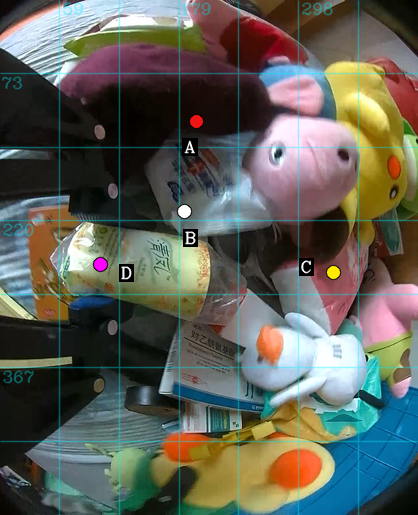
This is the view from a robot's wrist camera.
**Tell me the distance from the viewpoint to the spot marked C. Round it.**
~15cm

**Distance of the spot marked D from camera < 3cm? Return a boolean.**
false

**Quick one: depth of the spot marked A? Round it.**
~12cm

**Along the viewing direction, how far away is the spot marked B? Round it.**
~13cm

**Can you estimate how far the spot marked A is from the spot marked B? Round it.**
~7cm

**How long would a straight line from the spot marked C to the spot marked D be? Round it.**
~18cm

